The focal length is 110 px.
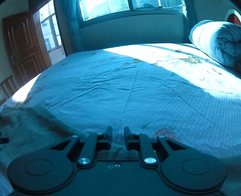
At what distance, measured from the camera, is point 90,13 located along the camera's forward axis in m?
1.407

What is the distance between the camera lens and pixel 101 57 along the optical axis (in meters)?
0.745

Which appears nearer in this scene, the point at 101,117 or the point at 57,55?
the point at 101,117

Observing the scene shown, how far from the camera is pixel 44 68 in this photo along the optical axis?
2.056 meters

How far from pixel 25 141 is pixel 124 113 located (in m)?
0.262

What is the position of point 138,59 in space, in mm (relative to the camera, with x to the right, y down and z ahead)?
(103, -216, 530)

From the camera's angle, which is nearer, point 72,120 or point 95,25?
point 72,120

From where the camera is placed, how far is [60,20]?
1.349 meters

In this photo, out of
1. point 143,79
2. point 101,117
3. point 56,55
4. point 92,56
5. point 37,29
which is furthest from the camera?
point 56,55

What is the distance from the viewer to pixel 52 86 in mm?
501

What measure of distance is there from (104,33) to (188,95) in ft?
5.152

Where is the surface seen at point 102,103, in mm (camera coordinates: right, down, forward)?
(-40, 1, 290)

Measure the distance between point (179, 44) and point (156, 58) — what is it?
0.586 meters

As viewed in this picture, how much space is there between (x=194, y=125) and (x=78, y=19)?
196.7 centimetres

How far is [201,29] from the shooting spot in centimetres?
48.8

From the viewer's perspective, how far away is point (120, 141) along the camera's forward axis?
18.5cm

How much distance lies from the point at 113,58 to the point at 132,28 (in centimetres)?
103.2

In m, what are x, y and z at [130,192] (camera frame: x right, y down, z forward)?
(0.005, 0.038, 0.037)

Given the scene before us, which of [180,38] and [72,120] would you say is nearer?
[72,120]

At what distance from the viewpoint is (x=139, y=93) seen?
11.57 inches

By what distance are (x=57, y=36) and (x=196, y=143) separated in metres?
4.428

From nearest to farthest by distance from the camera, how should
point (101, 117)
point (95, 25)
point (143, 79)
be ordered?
point (101, 117) < point (143, 79) < point (95, 25)

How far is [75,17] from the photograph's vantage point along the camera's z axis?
4.189ft
